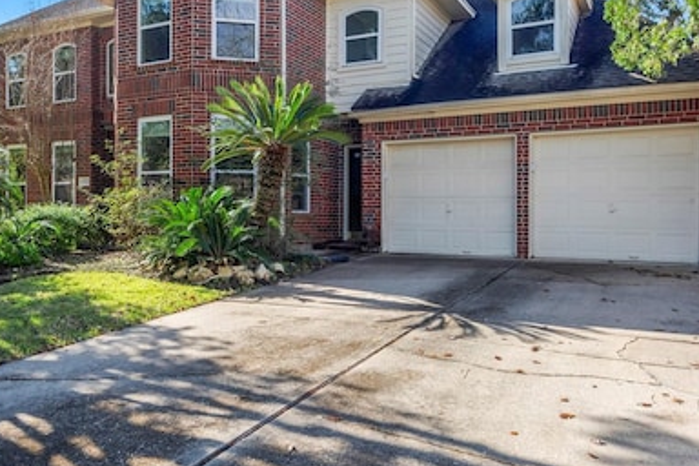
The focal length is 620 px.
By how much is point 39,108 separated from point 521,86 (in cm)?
1177

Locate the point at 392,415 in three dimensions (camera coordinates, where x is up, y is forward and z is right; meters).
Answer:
(-1.10, 3.84, 0.24)

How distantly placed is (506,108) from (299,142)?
13.7 feet

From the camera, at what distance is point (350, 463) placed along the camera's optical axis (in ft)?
10.4

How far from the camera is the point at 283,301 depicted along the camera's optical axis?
24.5 feet

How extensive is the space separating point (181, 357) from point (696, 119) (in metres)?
8.89

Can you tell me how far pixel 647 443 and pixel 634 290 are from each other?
4944 millimetres

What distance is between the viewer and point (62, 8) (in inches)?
623

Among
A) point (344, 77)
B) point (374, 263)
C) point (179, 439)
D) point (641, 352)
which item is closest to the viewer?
point (179, 439)

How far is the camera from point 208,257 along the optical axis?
879 cm

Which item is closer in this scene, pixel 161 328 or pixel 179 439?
pixel 179 439

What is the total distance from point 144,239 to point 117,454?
6675mm

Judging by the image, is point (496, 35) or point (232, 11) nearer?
point (232, 11)

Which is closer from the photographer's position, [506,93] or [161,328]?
[161,328]

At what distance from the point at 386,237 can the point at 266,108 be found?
173 inches

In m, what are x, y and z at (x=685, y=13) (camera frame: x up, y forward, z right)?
(2.94, 8.81, 4.41)

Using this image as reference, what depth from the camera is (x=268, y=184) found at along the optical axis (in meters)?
9.25

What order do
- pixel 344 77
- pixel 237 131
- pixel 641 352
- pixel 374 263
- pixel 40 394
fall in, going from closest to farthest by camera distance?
1. pixel 40 394
2. pixel 641 352
3. pixel 237 131
4. pixel 374 263
5. pixel 344 77

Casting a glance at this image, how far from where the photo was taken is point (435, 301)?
7.34m

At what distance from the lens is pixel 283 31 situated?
38.9 ft

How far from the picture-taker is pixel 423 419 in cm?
380

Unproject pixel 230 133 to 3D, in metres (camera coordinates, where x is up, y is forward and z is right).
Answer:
(1.50, 9.10, -1.82)

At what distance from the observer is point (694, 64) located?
10.5m
